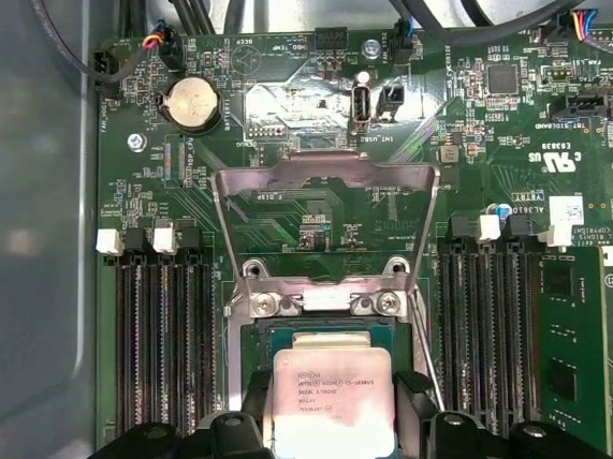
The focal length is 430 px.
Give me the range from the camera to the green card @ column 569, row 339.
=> 14.0 cm
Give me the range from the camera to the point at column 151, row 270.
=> 16.3 cm
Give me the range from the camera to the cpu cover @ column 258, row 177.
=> 16.5 cm
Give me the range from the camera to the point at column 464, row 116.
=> 16.7 cm
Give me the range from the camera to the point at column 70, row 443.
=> 15.3 cm
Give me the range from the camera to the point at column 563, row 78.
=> 16.7 cm
